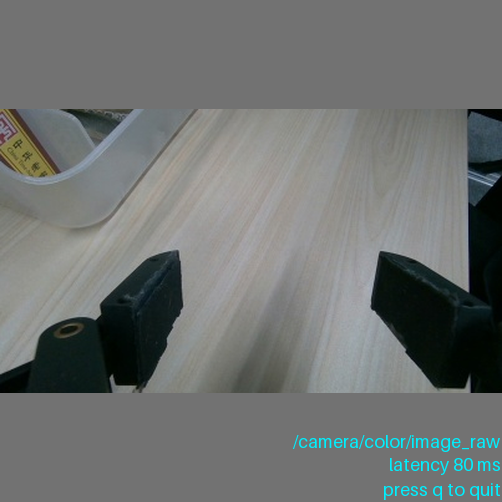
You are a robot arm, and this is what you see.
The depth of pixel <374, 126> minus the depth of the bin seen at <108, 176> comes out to 10.1 centimeters.
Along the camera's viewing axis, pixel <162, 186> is 18.8 centimeters out.
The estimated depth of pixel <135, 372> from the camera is 6.7 centimeters.
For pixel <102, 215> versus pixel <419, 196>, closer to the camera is pixel <102, 215>.
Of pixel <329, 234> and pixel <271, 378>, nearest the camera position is pixel <271, 378>.
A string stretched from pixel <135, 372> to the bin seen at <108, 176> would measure 11.4 centimeters.
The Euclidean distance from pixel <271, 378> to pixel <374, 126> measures 23.3 centimeters.
